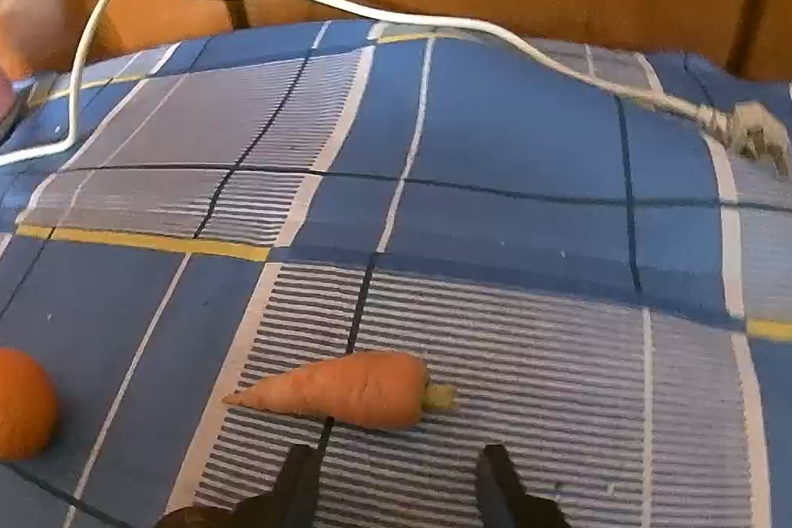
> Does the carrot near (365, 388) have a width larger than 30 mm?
No
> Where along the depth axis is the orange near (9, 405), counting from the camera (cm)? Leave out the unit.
11.5
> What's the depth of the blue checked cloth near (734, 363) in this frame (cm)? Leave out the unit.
13.5
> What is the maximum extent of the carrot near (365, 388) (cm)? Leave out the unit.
6.5
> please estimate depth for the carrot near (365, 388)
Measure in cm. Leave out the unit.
12.9
